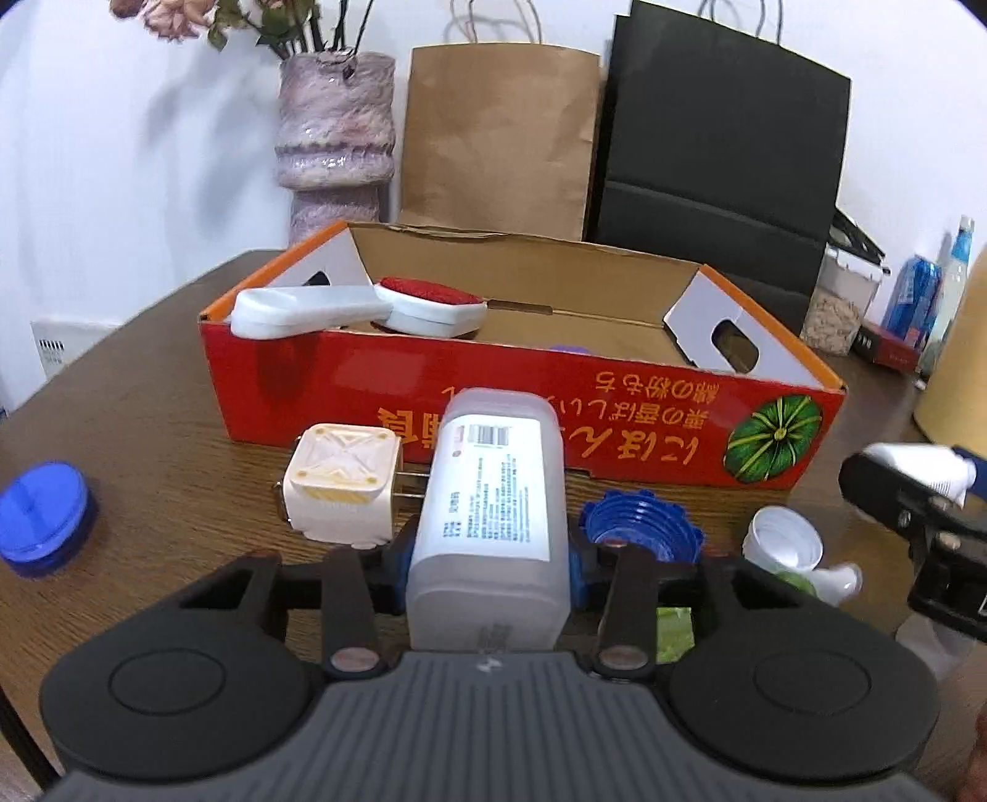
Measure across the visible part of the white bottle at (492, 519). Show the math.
Physical size ≈ 3.7 cm
Opposite edges: (421, 519), (566, 519)
Size in pixels = 566 - 421 = 145 px
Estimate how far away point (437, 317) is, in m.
0.245
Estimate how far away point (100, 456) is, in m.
0.191
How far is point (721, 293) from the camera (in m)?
0.336
